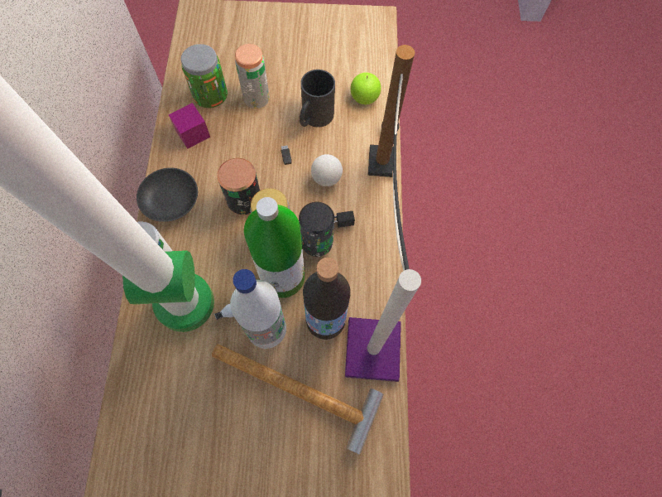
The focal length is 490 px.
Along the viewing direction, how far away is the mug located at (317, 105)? 1.051m or so.
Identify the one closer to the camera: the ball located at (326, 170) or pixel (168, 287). pixel (168, 287)
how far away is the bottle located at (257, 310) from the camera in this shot Close to 0.738m.
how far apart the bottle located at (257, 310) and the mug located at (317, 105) Roughly 0.511m in a straight line.
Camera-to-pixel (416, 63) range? 2.406m from the camera.
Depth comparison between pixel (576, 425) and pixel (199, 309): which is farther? Pixel (576, 425).
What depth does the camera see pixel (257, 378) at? Pixel (257, 378) sits about 0.902m away.
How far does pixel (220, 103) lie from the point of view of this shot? About 1.132m from the camera.
